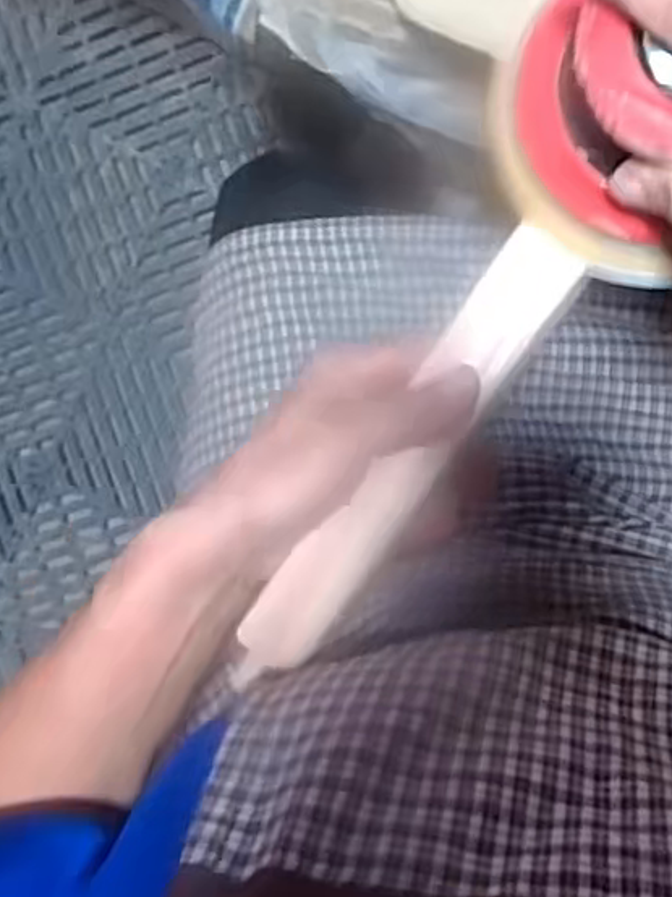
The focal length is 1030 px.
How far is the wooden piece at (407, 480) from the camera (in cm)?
38.6
